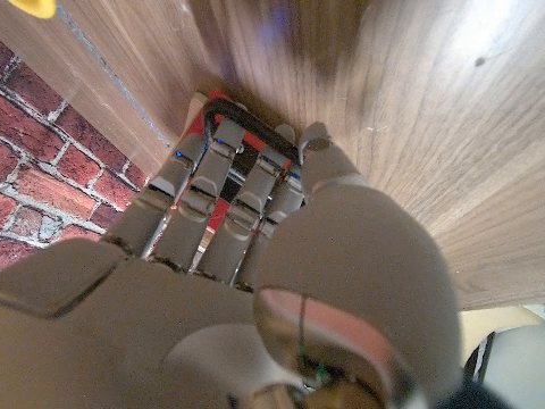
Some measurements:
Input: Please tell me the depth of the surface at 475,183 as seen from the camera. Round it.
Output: 7 inches.
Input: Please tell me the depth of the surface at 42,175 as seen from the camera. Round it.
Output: 18 inches.
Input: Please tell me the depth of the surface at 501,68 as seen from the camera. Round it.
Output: 5 inches.
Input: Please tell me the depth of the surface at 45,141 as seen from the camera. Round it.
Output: 17 inches.
